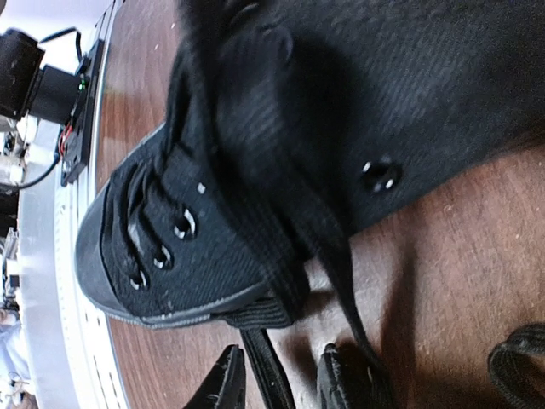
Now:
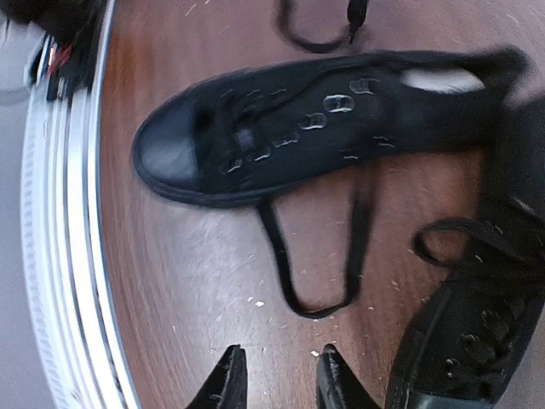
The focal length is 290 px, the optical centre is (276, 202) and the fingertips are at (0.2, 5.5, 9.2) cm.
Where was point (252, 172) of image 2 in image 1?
[166, 287]
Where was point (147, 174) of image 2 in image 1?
[86, 289]
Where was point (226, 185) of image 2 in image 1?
[151, 305]
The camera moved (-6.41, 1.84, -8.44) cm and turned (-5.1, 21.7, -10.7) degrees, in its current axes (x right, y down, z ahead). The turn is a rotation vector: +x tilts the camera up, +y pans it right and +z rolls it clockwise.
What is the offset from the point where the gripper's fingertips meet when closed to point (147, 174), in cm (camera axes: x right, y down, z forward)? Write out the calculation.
Same point in image 1: (86, 289)
Lens distortion: too large to triangulate
Depth by eye: about 15.9 cm
Right of the camera: about -7.6 cm
Down from the camera: about -1.7 cm
From the fingertips = (right, down, depth) - fingertips = (-7.6, -1.7, 15.9) - (0.2, 5.5, 9.2) = (-7.8, -7.2, 6.7) cm
Is that point where the fingertips would close? no
